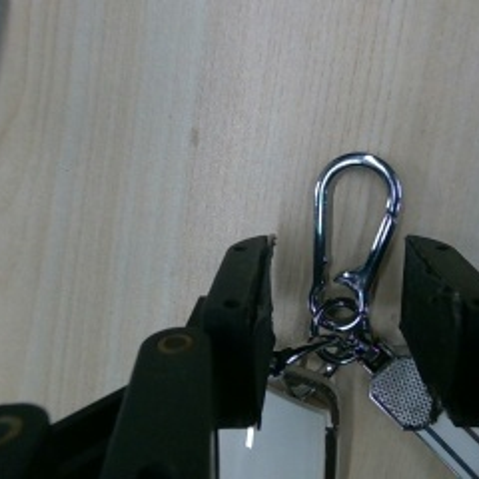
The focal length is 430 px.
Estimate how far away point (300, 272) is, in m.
0.12
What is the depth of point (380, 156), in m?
0.11
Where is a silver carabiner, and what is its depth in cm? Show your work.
Location: (358, 280)
Endpoints: (351, 328), (361, 155)
Apparent size = √((361 - 351)² + (328 - 155)²) = 173 px
True size ≈ 4.3 cm
Distance = focal length × true size / apparent size = 430 × 4.3 / 173 = 10.7 cm
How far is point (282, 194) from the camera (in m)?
0.12
